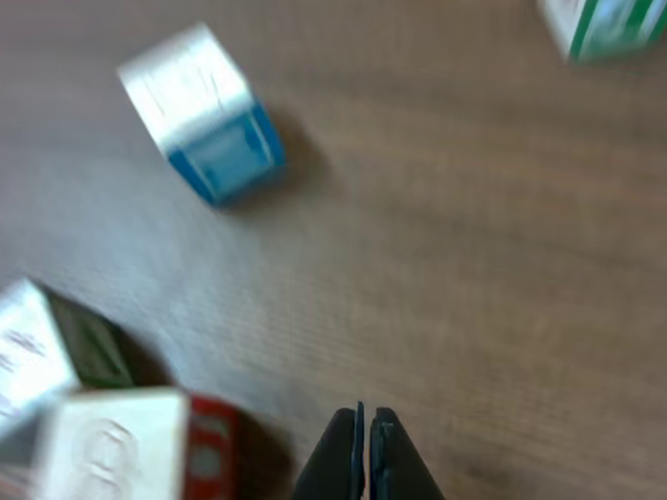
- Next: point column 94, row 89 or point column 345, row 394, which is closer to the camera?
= point column 345, row 394
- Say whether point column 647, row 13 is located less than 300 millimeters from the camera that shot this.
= yes
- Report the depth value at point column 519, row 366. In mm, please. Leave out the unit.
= 125
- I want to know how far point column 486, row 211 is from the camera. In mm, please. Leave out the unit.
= 144
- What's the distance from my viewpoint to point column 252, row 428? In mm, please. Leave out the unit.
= 132
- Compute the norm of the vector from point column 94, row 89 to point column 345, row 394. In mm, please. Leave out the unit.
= 149
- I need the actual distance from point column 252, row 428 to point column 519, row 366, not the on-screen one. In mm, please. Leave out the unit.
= 70
